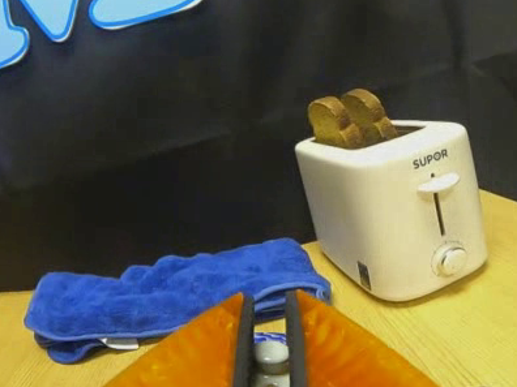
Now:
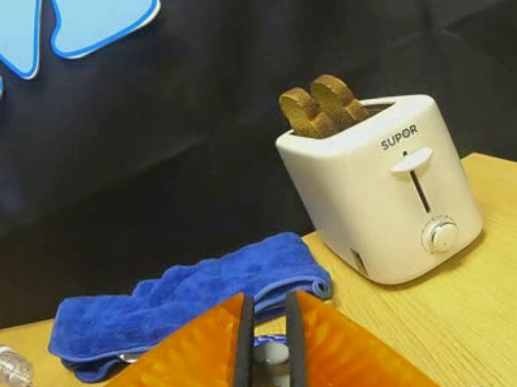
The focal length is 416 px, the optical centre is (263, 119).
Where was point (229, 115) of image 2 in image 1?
[253, 113]
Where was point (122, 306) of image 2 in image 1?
[108, 289]
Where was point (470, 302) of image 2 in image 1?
[469, 326]
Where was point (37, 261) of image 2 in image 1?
[24, 229]
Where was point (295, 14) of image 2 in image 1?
[335, 25]
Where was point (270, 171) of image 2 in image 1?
[284, 175]
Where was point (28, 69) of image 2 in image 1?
[59, 32]
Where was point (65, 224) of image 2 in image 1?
[62, 196]
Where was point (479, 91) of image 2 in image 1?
[496, 130]
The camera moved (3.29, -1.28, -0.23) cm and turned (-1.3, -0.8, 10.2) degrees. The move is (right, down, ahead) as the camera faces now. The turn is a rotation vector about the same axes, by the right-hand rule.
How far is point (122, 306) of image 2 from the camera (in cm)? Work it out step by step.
Match in image 1: (108, 289)
Lens distortion: too large to triangulate
Estimated depth ≈ 41.6 cm
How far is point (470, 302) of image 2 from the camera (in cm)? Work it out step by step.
Match in image 1: (469, 326)
Lens distortion: too large to triangulate
Estimated depth ≈ 24.9 cm
